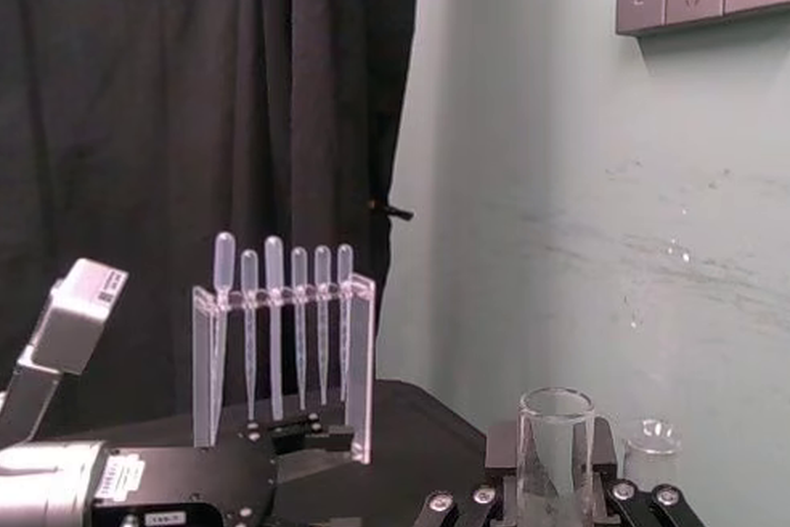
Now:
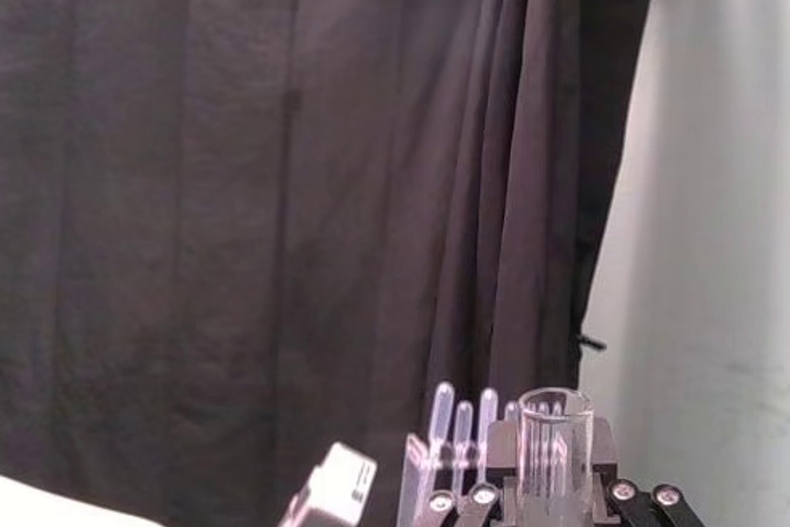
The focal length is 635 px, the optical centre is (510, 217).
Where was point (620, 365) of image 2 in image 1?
[429, 232]
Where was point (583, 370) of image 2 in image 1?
[394, 240]
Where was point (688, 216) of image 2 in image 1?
[480, 82]
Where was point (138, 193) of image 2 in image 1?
out of view
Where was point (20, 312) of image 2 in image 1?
out of view
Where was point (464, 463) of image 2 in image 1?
[254, 304]
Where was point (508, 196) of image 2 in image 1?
[293, 65]
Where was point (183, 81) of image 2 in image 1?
out of view
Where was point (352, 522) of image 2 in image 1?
[100, 319]
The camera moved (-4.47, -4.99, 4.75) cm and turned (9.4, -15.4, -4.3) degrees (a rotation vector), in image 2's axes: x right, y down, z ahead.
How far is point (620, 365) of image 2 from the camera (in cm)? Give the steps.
Same point in image 1: (429, 232)
Lens distortion: small
Corrected for the turn = (429, 232) rotated by (-9.4, 15.4, 4.3) degrees = (596, 338)
Disparity in y = 338 − 365 = -27 px
Pixels from centre = 338 − 217 = 121 px
Depth = (focal length × move down − pixels from centre × move ahead) / disparity = (635 × (-4.99) − 121 × 4.75) / (-27) = (-3168.65 − 574.75) / (-27) = -3743.4 / (-27) = 138.6 cm
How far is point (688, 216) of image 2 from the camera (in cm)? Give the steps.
Same point in image 1: (480, 82)
Lens distortion: small
Corrected for the turn = (480, 82) rotated by (-9.4, 15.4, 4.3) degrees = (659, 191)
Disparity in x = 659 − 688 = -29 px
Pixels from centre = 659 − 510 = 149 px
Depth = (focal length × move right − pixels from centre × move ahead) / disparity = (635 × (-4.47) − 149 × 4.75) / (-29) = (-2838.45 − 707.75) / (-29) = -3546.2 / (-29) = 122.3 cm
